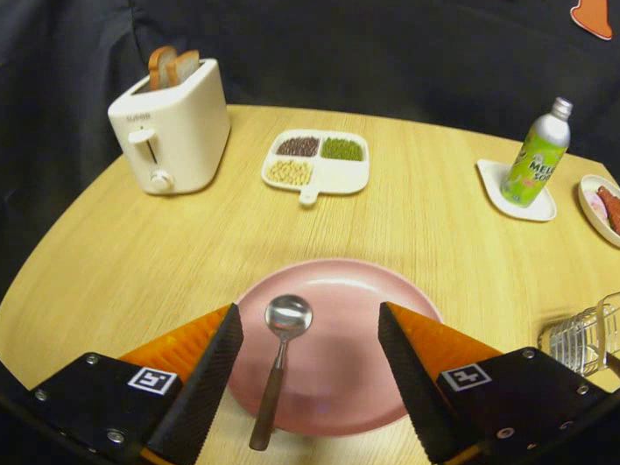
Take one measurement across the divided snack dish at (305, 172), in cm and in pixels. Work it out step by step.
True span ≈ 15.9 cm
Edge pixels: (263, 163), (368, 172)
Apparent span = sqrt((368 - 263)^2 + (172 - 163)^2) = 105 px
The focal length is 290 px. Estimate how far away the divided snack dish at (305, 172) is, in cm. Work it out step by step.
Distance from the camera = focal length * true span / apparent span = 290 * 15.9 / 105 = 43.9 cm
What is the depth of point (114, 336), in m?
0.22
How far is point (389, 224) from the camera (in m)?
0.35
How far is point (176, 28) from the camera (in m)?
0.64
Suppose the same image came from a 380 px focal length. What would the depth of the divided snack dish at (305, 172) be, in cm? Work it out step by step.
Distance from the camera = focal length * true span / apparent span = 380 * 15.9 / 105 = 57.5 cm
